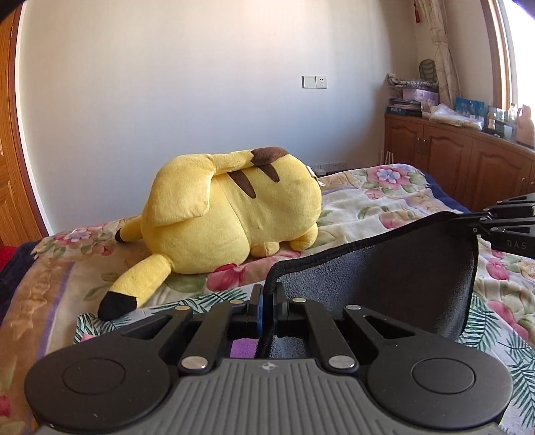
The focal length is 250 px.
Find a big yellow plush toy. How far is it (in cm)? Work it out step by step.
Position in the image: (231, 214)
Edges: (175, 157), (216, 269)
Apparent span = √((216 - 175)² + (269 - 157)²) = 119 px
Physical span ≈ 22.5 cm
Distance from the camera = focal length × physical span / apparent span = 250 × 22.5 / 119 = 47.3 cm
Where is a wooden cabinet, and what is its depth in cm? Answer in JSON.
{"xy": [461, 157], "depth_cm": 102.9}
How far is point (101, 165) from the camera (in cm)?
119.6
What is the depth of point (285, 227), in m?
0.505
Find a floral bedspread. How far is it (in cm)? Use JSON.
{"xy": [378, 197], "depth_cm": 74.3}
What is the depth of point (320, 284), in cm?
16.5
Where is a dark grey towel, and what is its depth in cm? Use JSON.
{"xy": [385, 268], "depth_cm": 18.1}
